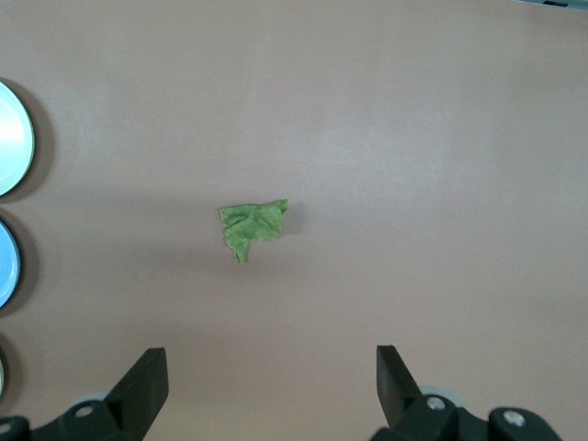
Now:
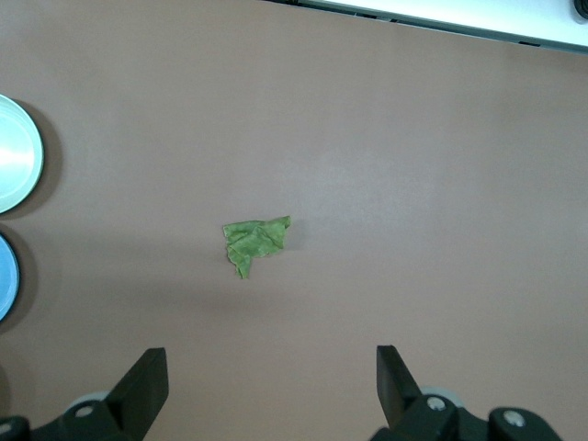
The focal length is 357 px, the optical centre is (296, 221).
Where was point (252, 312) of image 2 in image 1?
[250, 296]
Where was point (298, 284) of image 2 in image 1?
[297, 268]
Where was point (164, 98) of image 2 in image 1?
[155, 75]
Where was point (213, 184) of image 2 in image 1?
[209, 165]
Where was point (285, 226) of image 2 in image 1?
[281, 210]
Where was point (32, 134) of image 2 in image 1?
[21, 114]
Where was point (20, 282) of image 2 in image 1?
[21, 266]
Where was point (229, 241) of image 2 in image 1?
[226, 224]
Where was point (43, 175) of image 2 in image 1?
[36, 157]
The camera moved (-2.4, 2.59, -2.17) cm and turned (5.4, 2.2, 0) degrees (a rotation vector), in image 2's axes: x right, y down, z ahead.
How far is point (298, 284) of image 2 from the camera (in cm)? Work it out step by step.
Match in image 1: (297, 268)
Lens distortion: small
With the camera's turn undone = (297, 268) rotated by (-5.4, -2.2, 0) degrees = (283, 303)
Shift in y = 303 - 284 = 19 px
Pixels from centre = 303 - 221 = 82 px
Depth = (focal length * move down - pixels from centre * move ahead) / shift = (357 * 2.59 - 82 * (-2.17)) / 19 = (924.63 - (-177.94)) / 19 = 1102.57 / 19 = 58.0 cm
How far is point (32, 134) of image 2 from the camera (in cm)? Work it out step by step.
Match in image 1: (21, 114)
Lens distortion: small
With the camera's turn undone = (21, 114) rotated by (-5.4, -2.2, 0) degrees = (5, 147)
Shift in x = 5 - 32 = -27 px
Pixels from centre = 5 - 296 = -291 px
Depth = (focal length * move right - pixels from centre * move ahead) / shift = (357 * (-2.4) - (-291) * (-2.17)) / (-27) = (-856.8 - 631.47) / (-27) = -1488.27 / (-27) = 55.1 cm
